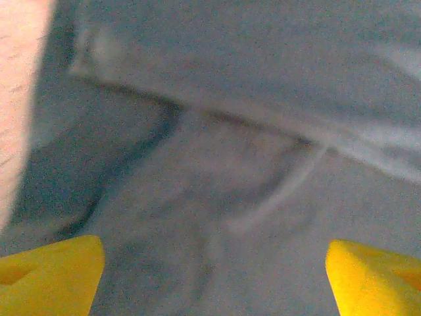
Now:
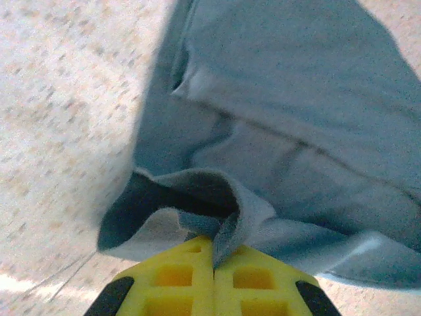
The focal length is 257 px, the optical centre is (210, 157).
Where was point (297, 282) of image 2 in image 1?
on the gripper
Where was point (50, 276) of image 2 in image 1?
out of view
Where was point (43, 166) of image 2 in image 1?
out of view
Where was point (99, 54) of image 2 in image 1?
out of view
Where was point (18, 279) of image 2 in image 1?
out of view
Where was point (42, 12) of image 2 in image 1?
out of view
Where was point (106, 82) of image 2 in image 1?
out of view
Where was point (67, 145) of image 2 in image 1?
out of view
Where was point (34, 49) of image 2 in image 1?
out of view
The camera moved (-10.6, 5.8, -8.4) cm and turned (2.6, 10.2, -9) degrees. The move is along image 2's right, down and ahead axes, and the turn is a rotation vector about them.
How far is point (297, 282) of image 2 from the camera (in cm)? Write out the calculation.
Match in image 1: it moves with the camera, so can't triangulate
Depth ~ 6.2 cm
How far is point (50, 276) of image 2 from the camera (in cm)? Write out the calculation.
Match in image 1: out of view, so can't triangulate
Depth ~ 13.8 cm
